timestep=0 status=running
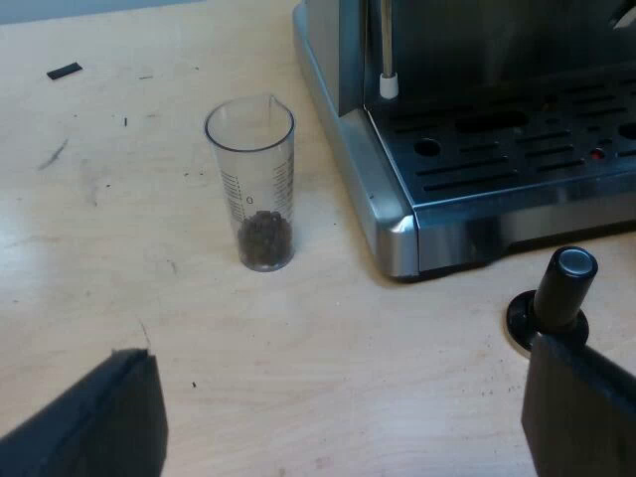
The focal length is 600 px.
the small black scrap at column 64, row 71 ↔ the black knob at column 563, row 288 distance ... 0.501 m.
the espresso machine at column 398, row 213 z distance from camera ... 0.384 m.
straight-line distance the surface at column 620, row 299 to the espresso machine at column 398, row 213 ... 0.162 m.
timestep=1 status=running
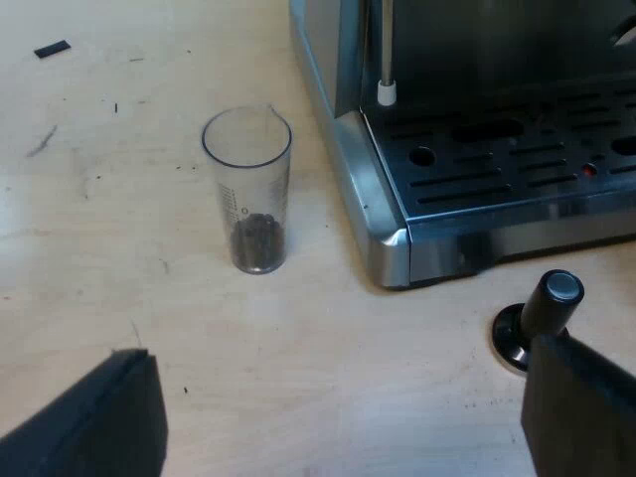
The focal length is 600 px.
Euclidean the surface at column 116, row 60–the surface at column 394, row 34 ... 0.292 m.
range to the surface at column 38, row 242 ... 0.440 m.
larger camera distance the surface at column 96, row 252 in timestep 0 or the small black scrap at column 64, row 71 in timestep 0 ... The small black scrap at column 64, row 71 in timestep 0.
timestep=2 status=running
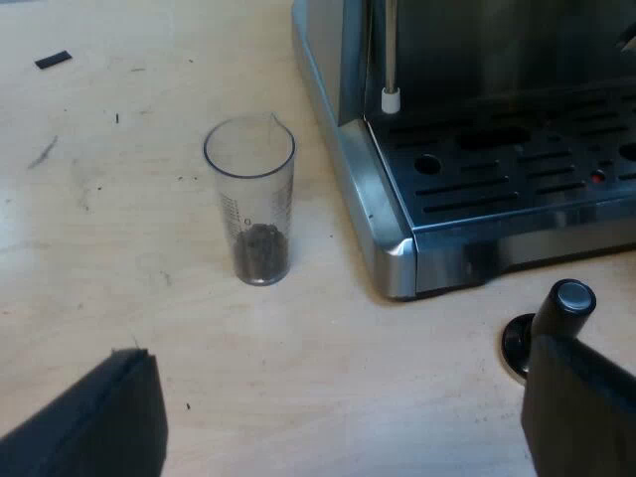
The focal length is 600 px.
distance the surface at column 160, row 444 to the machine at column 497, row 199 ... 0.327 m.
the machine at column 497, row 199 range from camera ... 0.402 m.
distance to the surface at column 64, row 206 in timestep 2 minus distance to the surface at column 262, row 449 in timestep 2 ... 0.110 m.
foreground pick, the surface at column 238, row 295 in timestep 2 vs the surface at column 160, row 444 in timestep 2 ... The surface at column 160, row 444 in timestep 2.
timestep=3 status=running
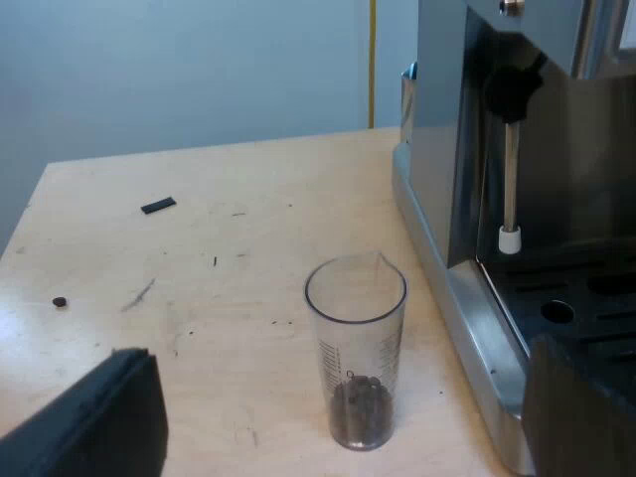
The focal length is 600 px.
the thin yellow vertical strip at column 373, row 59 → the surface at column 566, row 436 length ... 1.026 m.
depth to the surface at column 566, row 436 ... 0.102 m.
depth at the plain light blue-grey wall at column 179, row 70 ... 1.056 m.
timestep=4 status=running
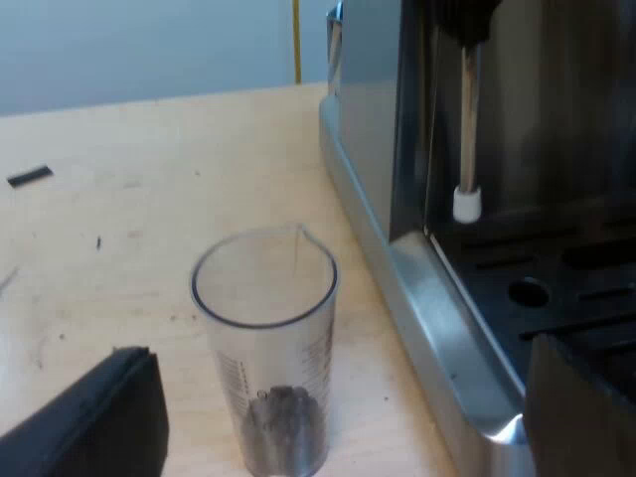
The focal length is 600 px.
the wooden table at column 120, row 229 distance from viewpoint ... 0.420 m.
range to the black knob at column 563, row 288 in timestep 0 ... 0.339 m.
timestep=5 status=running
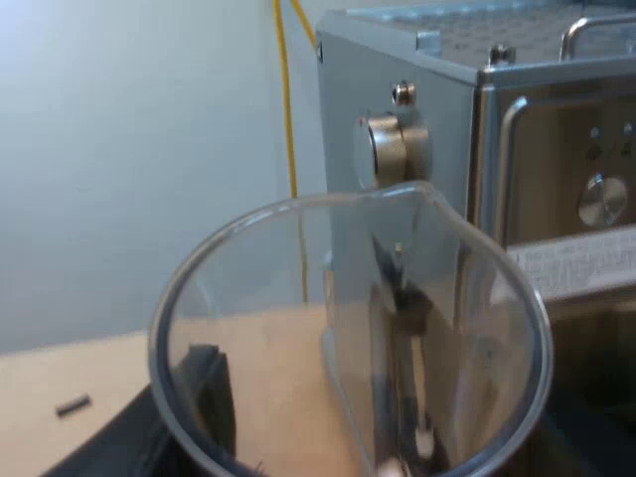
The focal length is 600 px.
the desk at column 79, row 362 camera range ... 0.616 m.
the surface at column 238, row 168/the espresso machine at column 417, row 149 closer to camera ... The espresso machine at column 417, row 149.
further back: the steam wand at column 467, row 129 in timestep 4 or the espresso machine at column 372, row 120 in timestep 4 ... The espresso machine.
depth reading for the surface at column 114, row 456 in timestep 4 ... 0.097 m.
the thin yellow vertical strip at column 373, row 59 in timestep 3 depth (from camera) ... 1.058 m.
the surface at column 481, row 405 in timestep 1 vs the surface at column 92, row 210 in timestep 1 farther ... The surface at column 92, row 210 in timestep 1.
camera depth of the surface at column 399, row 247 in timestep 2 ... 0.376 m.
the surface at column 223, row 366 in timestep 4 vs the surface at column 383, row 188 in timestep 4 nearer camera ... The surface at column 223, row 366 in timestep 4.
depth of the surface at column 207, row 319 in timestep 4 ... 0.202 m.
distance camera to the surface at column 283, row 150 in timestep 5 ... 1.107 m.
